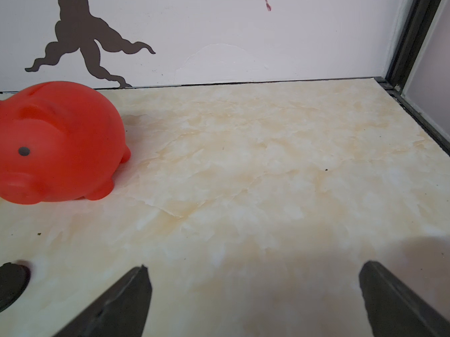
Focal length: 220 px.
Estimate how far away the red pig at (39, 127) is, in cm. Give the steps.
Real size ≈ 10.2 cm
Opposite edges: (32, 86), (53, 201)
Size in the image = √((53 - 32)² + (201 - 86)²) = 117 px
Distance = focal length · real size / size in the image = 220 · 10.2 / 117 = 19.2 cm
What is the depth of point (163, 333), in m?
0.16
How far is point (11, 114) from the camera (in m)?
0.18
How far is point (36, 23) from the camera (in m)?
0.41
